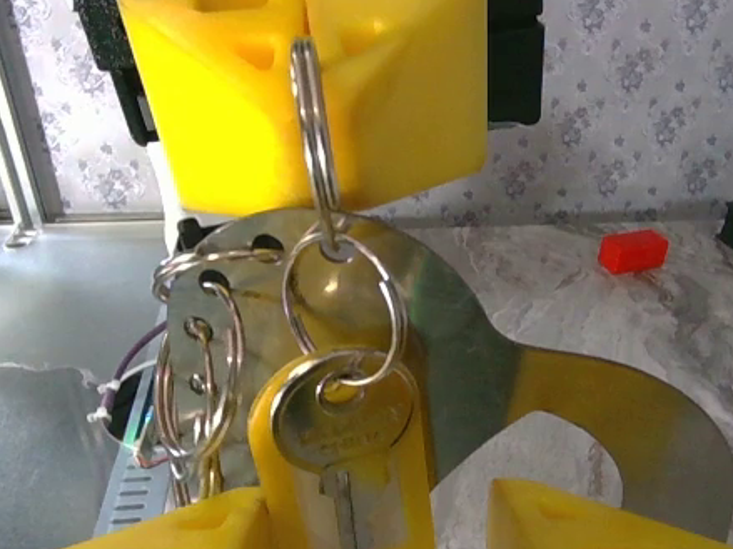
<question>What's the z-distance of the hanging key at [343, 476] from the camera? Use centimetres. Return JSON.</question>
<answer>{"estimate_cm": 8.7}</answer>
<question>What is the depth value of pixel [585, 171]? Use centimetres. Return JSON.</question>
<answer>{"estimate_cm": 77.2}</answer>
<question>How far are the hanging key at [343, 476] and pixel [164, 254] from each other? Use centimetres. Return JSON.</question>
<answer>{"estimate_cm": 61.8}</answer>
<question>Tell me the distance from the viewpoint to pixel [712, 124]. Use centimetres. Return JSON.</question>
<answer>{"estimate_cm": 75.5}</answer>
